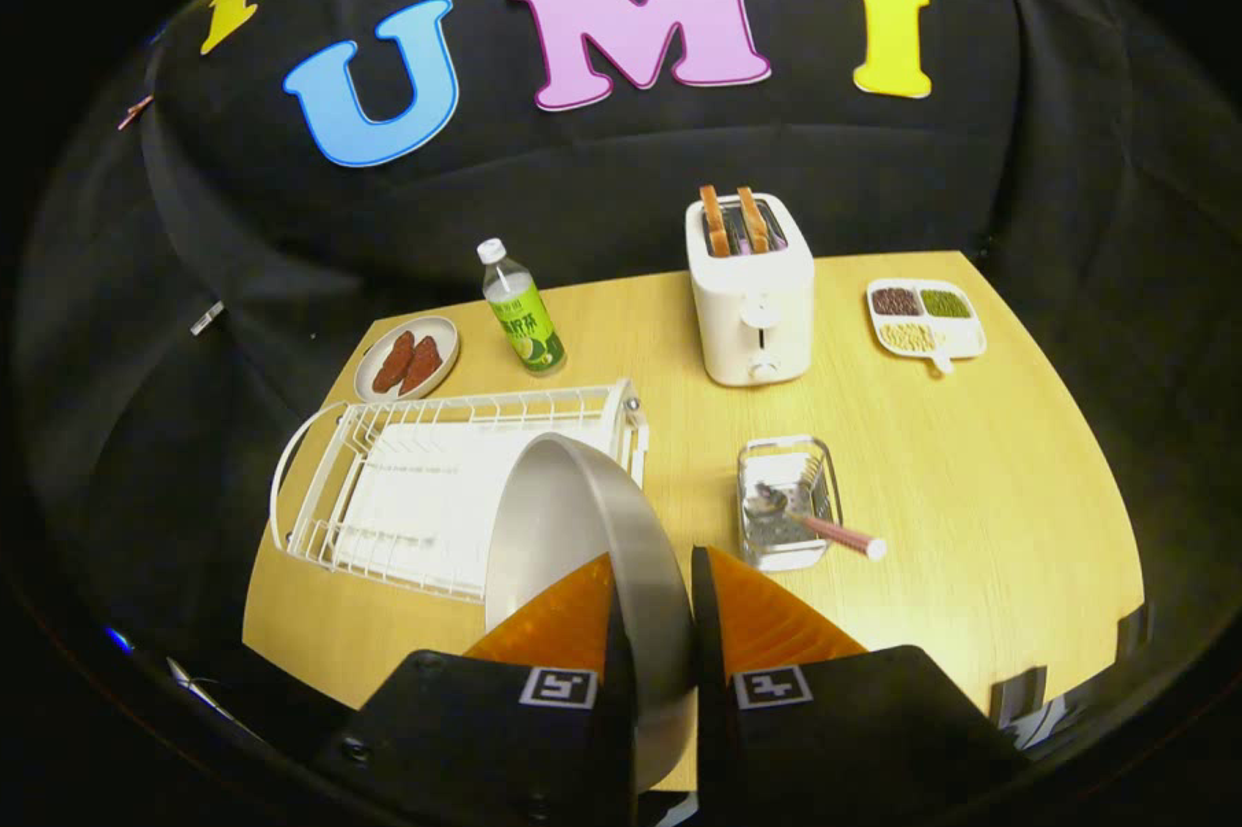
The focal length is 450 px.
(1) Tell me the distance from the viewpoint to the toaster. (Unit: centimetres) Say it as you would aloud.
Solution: Thirty-nine centimetres
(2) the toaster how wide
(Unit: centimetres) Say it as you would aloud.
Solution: Eleven centimetres
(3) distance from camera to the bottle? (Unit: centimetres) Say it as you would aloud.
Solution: Forty-five centimetres
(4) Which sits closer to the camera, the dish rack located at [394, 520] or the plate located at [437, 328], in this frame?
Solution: The dish rack
